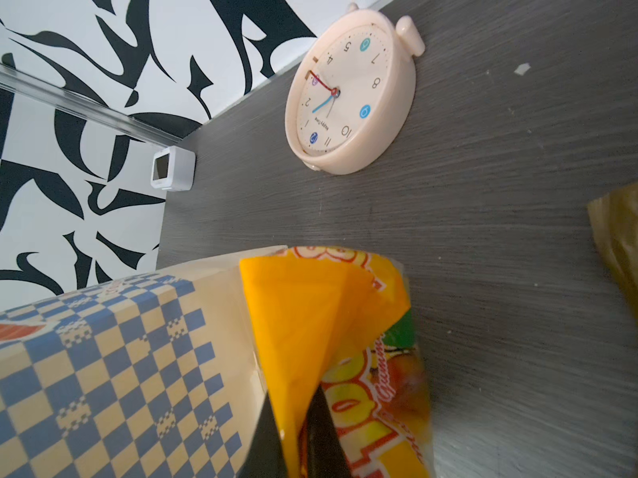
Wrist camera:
**Question:** How far back from the lens is point 97,417?
1. 8.1 centimeters
2. 13.6 centimeters
**Answer:** 2

**Question:** Camera-to-point 2,365 range?
1. 3.3 centimeters
2. 1.7 centimeters
3. 11.2 centimeters
4. 6.0 centimeters
**Answer:** 3

**Question:** What's the depth to point 8,363?
1. 6.6 centimeters
2. 11.4 centimeters
3. 3.9 centimeters
4. 19.4 centimeters
**Answer:** 2

